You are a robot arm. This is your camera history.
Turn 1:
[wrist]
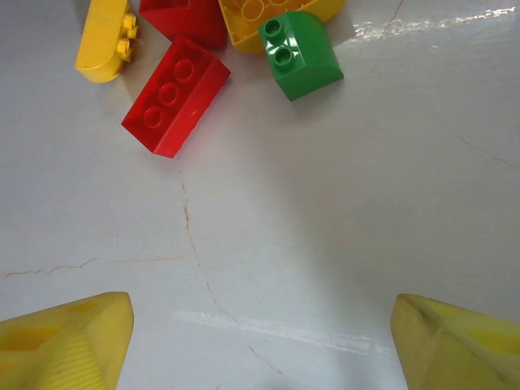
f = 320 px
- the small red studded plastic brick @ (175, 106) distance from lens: 18cm
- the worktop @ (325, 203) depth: 17cm
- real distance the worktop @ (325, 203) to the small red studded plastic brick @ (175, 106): 10cm
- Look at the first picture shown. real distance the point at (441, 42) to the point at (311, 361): 17cm
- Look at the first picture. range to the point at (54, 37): 25cm
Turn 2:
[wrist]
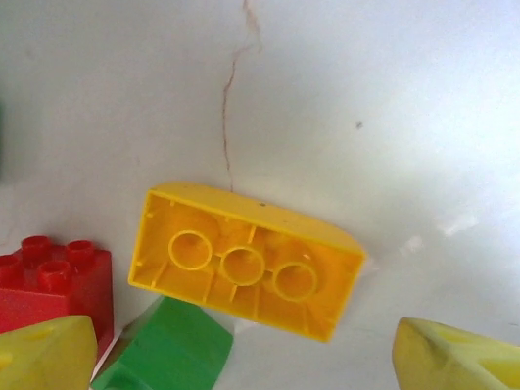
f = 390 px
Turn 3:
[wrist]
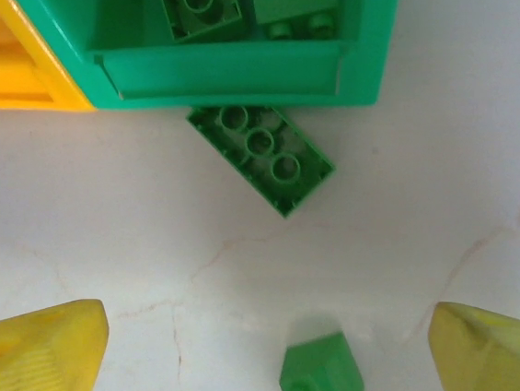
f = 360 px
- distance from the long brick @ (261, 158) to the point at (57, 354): 11cm
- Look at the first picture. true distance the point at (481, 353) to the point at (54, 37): 32cm
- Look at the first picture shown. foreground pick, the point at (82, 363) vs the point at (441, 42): the point at (82, 363)
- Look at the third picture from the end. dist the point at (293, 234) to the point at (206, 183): 6cm
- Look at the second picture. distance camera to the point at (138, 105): 12cm
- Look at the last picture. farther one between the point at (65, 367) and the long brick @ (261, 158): the long brick @ (261, 158)
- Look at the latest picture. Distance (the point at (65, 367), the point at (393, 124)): 15cm
